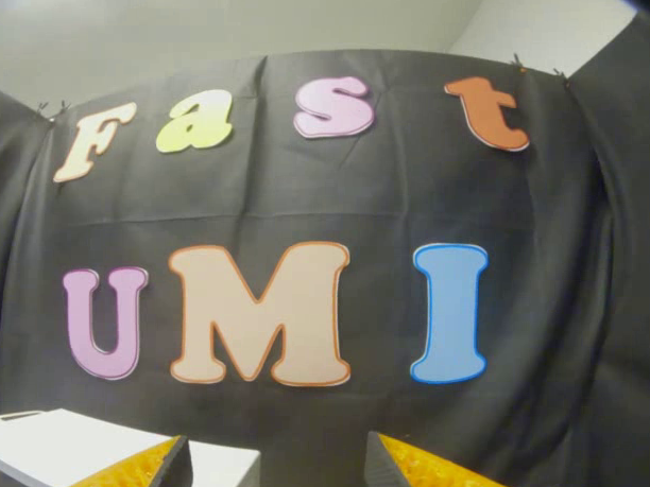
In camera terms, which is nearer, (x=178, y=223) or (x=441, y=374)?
(x=441, y=374)

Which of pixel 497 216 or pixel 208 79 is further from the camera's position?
pixel 208 79

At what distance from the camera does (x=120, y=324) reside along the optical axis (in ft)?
2.177

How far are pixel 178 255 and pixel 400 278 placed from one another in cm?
47.7

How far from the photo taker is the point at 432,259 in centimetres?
66.5

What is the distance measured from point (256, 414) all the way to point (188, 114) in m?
0.899

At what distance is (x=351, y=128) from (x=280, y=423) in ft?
2.512

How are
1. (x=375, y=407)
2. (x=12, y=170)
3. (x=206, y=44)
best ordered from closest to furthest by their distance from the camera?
1. (x=375, y=407)
2. (x=12, y=170)
3. (x=206, y=44)

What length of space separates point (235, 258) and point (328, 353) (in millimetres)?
294

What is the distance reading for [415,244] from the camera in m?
0.678

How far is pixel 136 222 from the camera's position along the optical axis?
74.6 cm

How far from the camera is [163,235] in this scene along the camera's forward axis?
0.726 m

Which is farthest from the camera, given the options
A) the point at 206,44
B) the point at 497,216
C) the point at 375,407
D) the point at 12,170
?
the point at 206,44

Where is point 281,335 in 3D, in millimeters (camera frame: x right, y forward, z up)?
(-82, 639, -204)

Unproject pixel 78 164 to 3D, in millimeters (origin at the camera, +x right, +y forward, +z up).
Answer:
(-760, 851, 325)

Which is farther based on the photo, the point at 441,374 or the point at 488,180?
the point at 488,180

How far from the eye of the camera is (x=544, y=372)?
582 millimetres

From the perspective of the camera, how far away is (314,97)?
0.839 metres

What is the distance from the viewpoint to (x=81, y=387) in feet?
2.045

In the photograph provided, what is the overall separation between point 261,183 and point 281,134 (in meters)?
0.163

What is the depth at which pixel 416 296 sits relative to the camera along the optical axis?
0.647 meters

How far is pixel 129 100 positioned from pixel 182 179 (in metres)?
0.516

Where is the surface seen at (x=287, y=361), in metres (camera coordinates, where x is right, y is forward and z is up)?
(-0.070, 0.621, -0.258)
